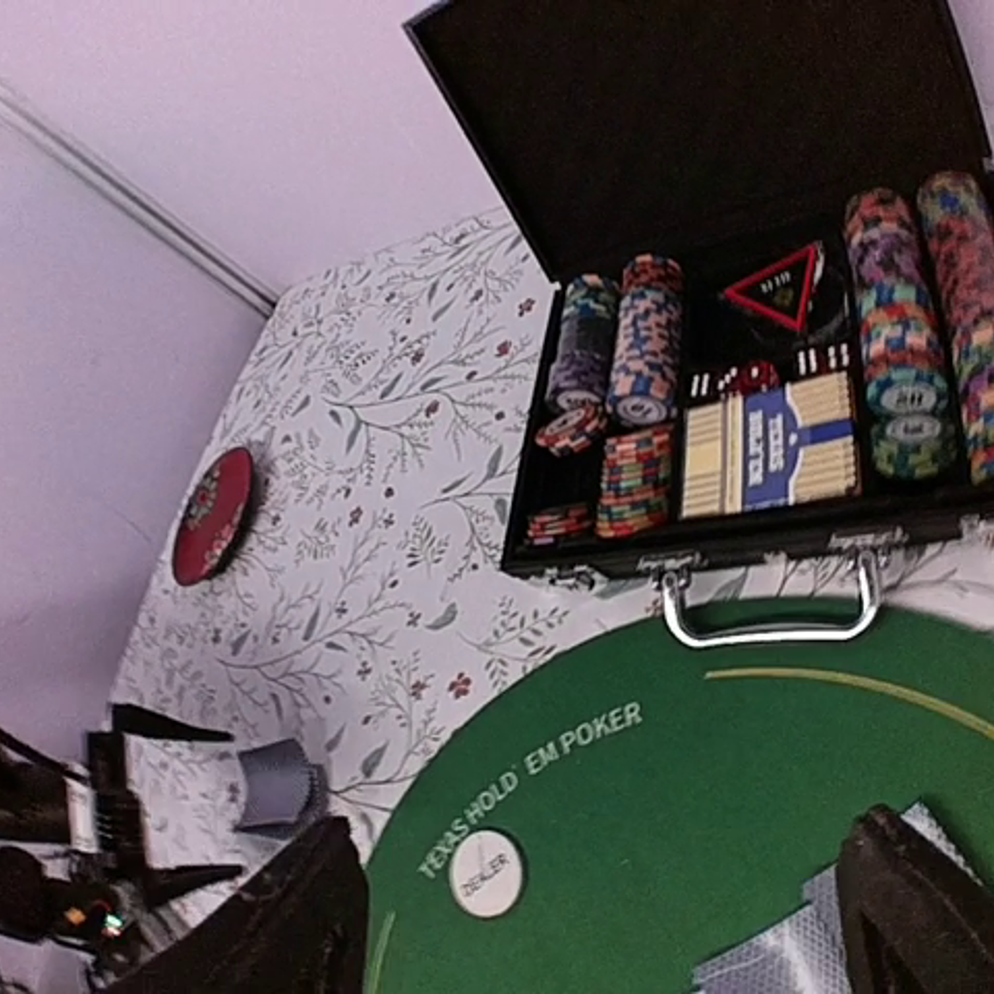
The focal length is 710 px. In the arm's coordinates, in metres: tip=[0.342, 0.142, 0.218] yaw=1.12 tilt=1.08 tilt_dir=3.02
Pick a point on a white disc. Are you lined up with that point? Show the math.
White disc: at (487, 874)
Going straight down, the gripper lands at: (875, 847)
Offset right in the image ≈ -0.198 m
Offset up in the image ≈ 0.000 m
Image right, in the arm's axes = (cos(yaw), sin(yaw)) = (cos(1.12), sin(1.12)) = (0.436, 0.900)
Image up, in the arm's axes = (-sin(yaw), cos(yaw)) = (-0.900, 0.436)
Move = offset right × image right + offset up × image up = -0.198 × (0.436, 0.900) + 0.000 × (-0.900, 0.436) = (-0.086, -0.178) m
Target = tip + move = (0.342, 0.142) + (-0.086, -0.178) = (0.256, -0.036) m
Length of the move = √((-0.086)² + (-0.178)²) = 0.198 m
Lined up (within 0.02 m)? 0.198 ≥ 0.02, so no
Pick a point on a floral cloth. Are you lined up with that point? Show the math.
Floral cloth: at (363, 626)
Going straight down, the gripper lands at: (875, 847)
Offset right in the image ≈ -0.322 m
Offset up in the image ≈ 0.167 m
Image right, in the arm's axes = (cos(yaw), sin(yaw)) = (cos(1.12), sin(1.12)) = (0.436, 0.900)
Image up, in the arm's axes = (-sin(yaw), cos(yaw)) = (-0.900, 0.436)
Move = offset right × image right + offset up × image up = -0.322 × (0.436, 0.900) + 0.167 × (-0.900, 0.436) = (-0.291, -0.217) m
Target = tip + move = (0.342, 0.142) + (-0.291, -0.217) = (0.051, -0.075) m
Length of the move = √((-0.291)² + (-0.217)²) = 0.363 m
Lined up (within 0.02 m)? 0.363 ≥ 0.02, so no
